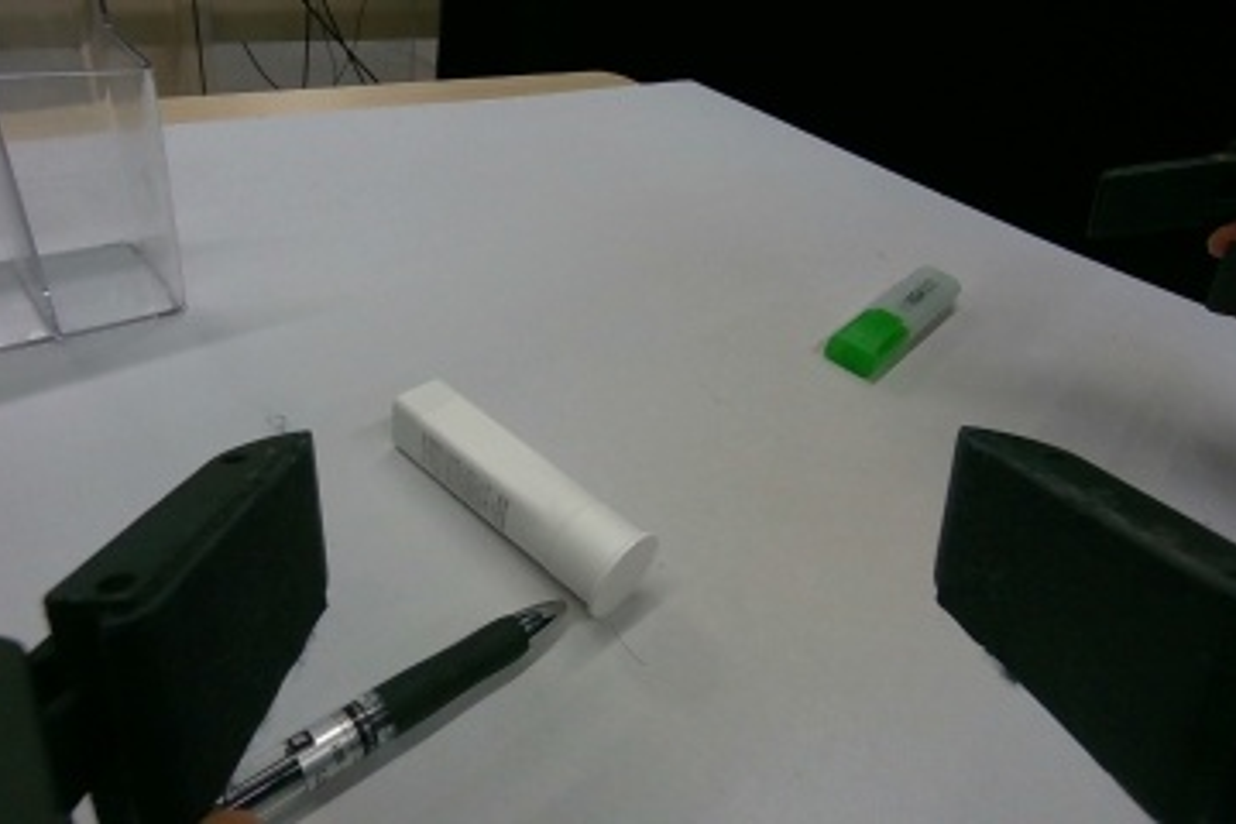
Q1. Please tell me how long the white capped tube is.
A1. ~90 millimeters.

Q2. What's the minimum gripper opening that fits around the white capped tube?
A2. ~24 millimeters.

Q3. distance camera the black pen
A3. ~165 millimeters.

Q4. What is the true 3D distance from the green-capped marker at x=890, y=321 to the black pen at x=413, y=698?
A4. ~273 millimeters.

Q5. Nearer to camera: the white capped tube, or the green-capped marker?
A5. The white capped tube.

